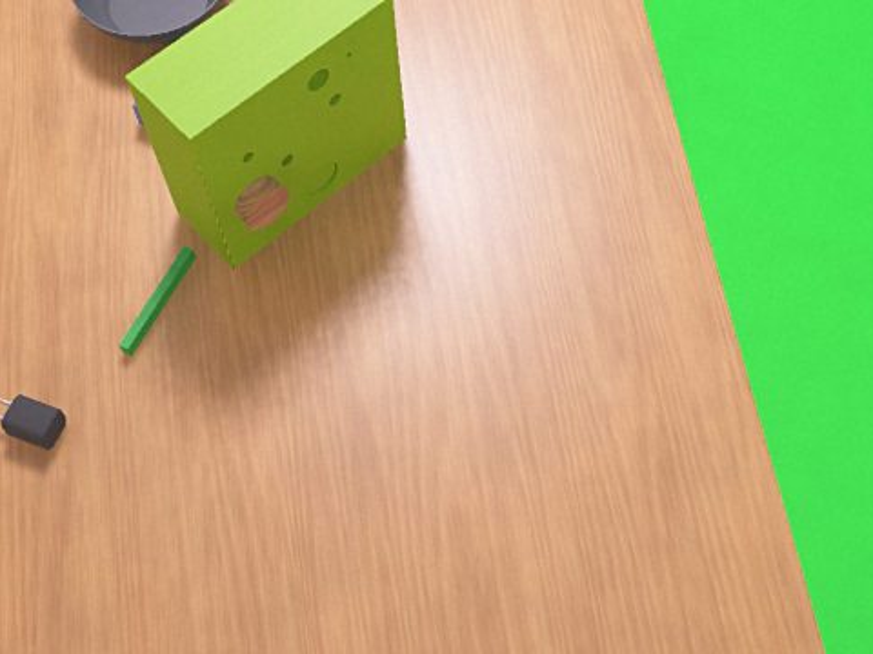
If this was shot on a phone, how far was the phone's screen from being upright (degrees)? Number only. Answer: 63
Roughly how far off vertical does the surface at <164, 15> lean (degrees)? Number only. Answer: 90
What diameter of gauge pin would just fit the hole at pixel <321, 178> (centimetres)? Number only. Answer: 4
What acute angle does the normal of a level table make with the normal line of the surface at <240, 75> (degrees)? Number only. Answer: 0
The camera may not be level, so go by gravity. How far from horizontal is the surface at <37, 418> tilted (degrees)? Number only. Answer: 0
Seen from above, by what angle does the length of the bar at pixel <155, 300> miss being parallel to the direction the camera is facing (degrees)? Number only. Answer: 31
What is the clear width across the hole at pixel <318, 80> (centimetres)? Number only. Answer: 2
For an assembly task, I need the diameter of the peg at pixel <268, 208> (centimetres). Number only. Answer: 4
